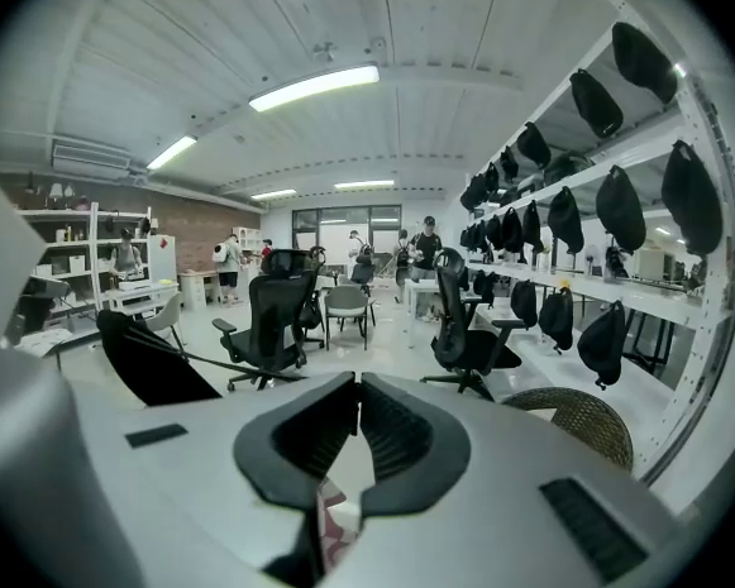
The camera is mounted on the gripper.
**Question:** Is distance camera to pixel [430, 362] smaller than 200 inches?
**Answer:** yes

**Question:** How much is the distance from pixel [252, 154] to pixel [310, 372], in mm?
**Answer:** They're about 3608 millimeters apart.

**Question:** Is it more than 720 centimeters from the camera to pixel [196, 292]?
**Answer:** no

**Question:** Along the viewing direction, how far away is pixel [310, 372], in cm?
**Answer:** I'd estimate 170 centimeters.

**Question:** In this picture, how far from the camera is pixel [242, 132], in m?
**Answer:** Depth: 1.84 meters.

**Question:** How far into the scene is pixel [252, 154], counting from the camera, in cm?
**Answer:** 252 centimeters.

